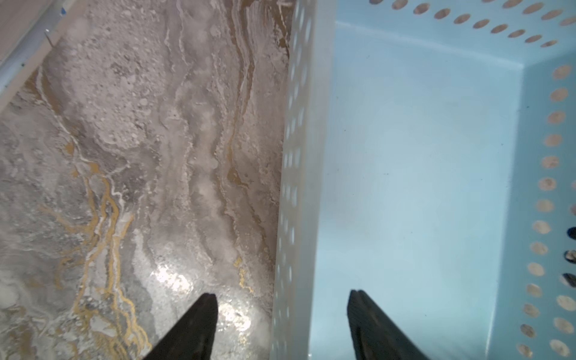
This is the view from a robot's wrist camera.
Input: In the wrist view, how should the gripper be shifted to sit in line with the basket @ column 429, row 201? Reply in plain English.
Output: Just 0.111 m to the right and 0.008 m up.
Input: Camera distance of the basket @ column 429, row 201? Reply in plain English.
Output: Maybe 0.154 m.
